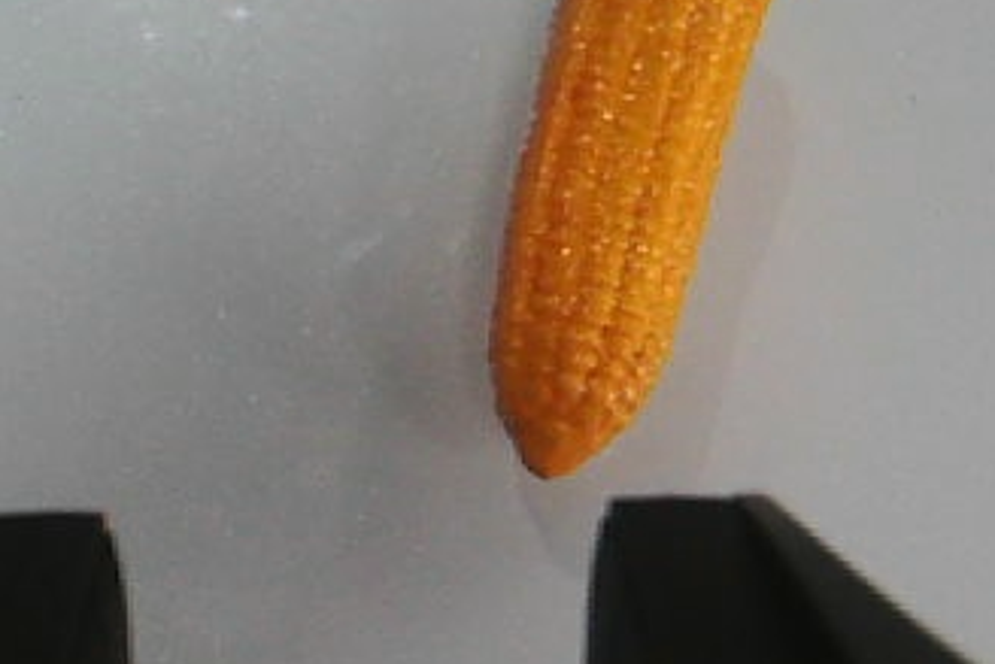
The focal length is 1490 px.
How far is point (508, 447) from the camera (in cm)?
33.6
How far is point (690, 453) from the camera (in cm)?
33.3
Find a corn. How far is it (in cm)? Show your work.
Pixel: (638, 168)
Endpoints: (521, 154), (711, 207)
Size in pixels = √((711 - 521)² + (207 - 154)²) = 197 px
Physical size ≈ 4.2 cm
Depth = focal length × physical size / size in pixels = 1490 × 4.2 / 197 = 31.8 cm
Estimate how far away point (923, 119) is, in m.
0.356
